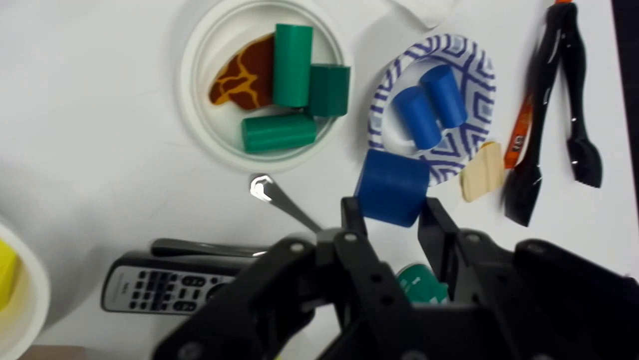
[request] Pulled directly away from the camera, would the blue cylinder seen at (411,104) lead the way ahead of the blue block seen at (391,190)?
[reply] Yes
[request] If an ultrasonic sensor beside the lens pinged both, which echo would return last: the blue block seen at (391,190) or the blue cylinder seen at (411,104)?
[reply] The blue cylinder
